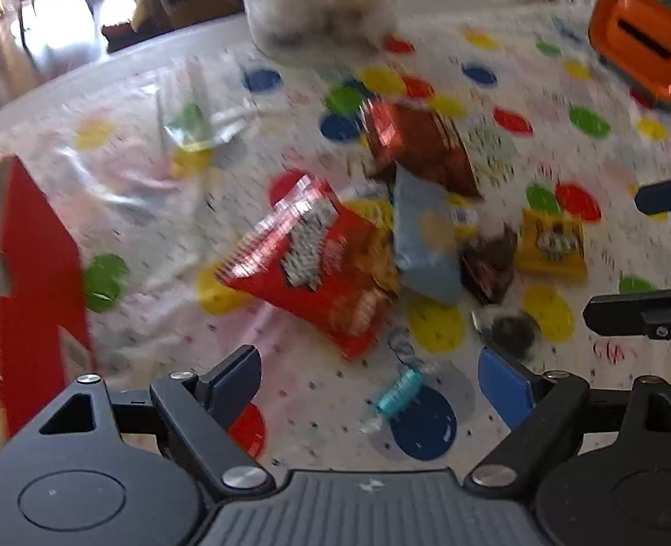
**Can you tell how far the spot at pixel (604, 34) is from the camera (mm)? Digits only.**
449

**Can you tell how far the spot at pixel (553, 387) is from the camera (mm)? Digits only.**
89

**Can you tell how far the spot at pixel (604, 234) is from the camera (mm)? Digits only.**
307

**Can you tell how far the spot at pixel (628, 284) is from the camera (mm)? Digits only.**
280

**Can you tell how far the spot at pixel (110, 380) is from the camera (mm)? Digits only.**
244

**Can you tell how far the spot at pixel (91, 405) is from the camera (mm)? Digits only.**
81

